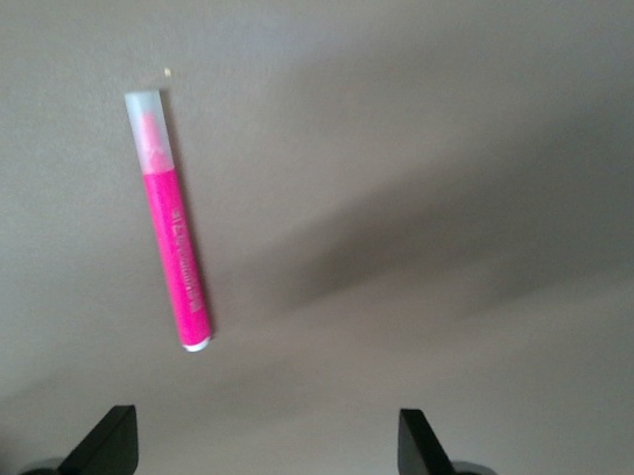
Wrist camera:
Prompt: camera to the point at column 481, row 264 distance pls
(Unit: centimetres) Reply in plain English.
Response: In this image, the depth of the point at column 481, row 264 is roughly 22.8 centimeters.

Prompt: What's nearer the camera in this picture, the point at column 402, row 118 or the point at column 60, row 373? Reply in plain English.
Response: Between the point at column 402, row 118 and the point at column 60, row 373, the one closer to the camera is the point at column 402, row 118.

Prompt: How much distance lies between the point at column 402, row 118 and the point at column 361, row 262, point to point in centimetres? Reply in plain English.
Response: The straight-line distance between the point at column 402, row 118 and the point at column 361, row 262 is 7.2 centimeters.

Prompt: What distance is the point at column 543, row 219 from the camera at in centimetres? Reply in plain English.
Response: The depth of the point at column 543, row 219 is 21.9 centimeters.

